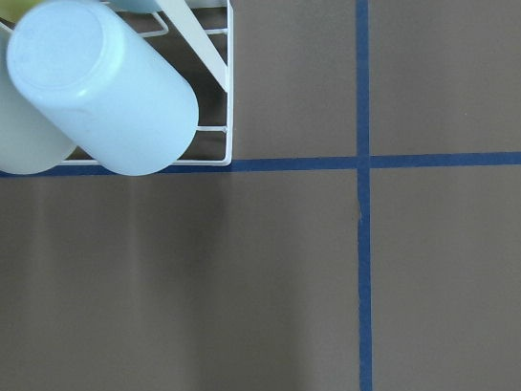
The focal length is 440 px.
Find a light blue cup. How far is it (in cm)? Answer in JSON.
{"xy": [79, 64], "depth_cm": 19.9}
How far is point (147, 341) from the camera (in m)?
0.358
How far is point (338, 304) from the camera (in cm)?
34.7
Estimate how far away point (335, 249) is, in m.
0.348
